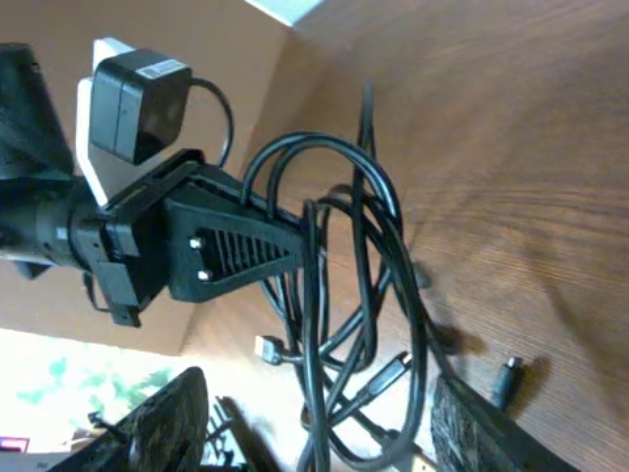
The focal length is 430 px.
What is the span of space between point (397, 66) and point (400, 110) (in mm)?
77

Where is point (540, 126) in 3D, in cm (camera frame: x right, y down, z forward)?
(17.3, -8.4, 32.0)

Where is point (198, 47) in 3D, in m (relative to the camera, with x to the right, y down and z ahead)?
(-0.251, -0.407, 0.922)

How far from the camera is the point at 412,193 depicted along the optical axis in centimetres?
43.3

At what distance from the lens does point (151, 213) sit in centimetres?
21.1

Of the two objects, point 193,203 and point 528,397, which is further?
point 528,397

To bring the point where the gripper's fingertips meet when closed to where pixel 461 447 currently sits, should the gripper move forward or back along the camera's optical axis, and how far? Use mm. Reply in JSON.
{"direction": "back", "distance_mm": 19}

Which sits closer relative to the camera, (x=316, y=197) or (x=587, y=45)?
(x=587, y=45)

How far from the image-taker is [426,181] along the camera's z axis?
1.369ft

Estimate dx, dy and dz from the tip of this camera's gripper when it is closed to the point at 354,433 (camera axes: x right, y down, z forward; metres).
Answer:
(0.036, 0.150, 0.301)

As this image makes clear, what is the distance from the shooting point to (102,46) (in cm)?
19.0

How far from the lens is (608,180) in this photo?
0.264 metres

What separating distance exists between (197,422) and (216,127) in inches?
36.50

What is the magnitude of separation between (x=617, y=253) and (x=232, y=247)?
0.741ft

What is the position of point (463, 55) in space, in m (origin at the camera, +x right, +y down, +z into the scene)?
(0.151, -0.183, 0.426)

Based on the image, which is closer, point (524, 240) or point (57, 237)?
point (57, 237)

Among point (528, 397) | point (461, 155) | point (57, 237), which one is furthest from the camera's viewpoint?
point (461, 155)

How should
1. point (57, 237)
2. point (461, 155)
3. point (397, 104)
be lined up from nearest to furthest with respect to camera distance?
1. point (57, 237)
2. point (461, 155)
3. point (397, 104)

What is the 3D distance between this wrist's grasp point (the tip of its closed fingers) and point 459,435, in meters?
0.031

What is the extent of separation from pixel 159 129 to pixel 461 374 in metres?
0.266

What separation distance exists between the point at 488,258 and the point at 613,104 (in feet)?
0.438

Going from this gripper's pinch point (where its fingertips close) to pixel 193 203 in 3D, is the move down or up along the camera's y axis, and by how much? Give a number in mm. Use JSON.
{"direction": "up", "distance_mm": 51}

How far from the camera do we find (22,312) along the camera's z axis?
82.0 cm

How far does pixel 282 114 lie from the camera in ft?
2.846

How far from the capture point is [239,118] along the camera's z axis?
0.987m

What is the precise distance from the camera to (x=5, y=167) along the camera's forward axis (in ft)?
0.749

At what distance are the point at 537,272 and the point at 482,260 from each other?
1.92 inches
